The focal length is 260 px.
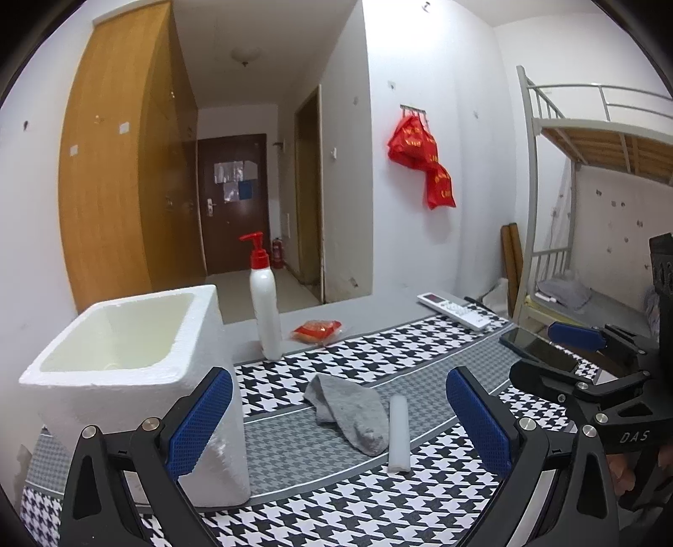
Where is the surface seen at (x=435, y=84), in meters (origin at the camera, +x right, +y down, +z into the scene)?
(0.662, -1.423, 1.247)

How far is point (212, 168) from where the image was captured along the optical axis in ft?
10.065

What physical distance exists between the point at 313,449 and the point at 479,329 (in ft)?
1.223

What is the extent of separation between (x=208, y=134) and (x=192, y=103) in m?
0.740

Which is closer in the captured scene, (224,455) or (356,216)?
(224,455)

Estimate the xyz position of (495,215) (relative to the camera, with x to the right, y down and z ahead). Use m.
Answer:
(1.332, -0.654, 1.837)

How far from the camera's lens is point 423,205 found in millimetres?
1503

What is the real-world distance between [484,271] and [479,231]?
1.226 ft

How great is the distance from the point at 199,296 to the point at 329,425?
202mm

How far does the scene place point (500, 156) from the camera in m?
1.680

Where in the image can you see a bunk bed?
(589,139)

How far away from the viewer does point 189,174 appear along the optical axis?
247.0 centimetres

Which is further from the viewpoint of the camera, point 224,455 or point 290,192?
point 290,192

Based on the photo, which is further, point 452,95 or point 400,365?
point 452,95

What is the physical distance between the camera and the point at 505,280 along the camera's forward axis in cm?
191.7

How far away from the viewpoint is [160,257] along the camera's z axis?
4.389 ft

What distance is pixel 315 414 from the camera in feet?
0.958

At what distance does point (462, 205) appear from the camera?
1642 millimetres
